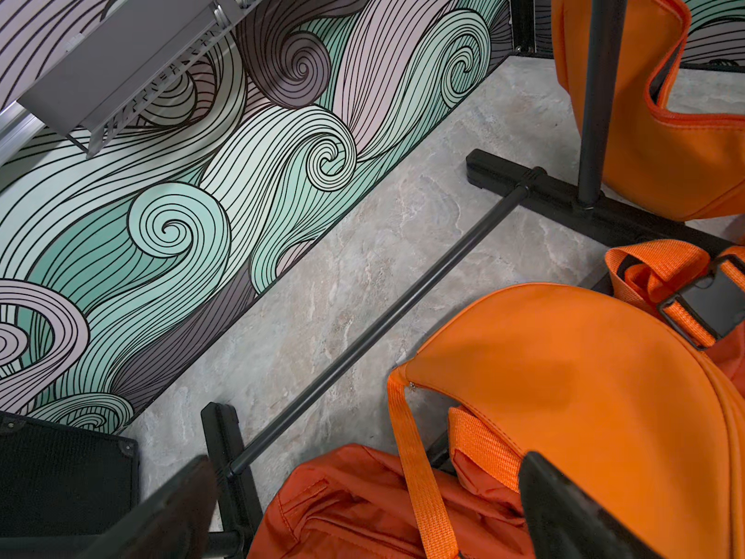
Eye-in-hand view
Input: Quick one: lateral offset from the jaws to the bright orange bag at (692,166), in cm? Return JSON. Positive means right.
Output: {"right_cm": 25.6}
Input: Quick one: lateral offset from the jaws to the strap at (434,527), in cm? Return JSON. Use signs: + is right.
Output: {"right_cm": 5.5}
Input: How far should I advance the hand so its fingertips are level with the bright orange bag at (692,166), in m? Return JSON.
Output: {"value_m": 0.195}
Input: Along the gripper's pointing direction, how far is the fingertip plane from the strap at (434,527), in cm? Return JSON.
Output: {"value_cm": 7.8}
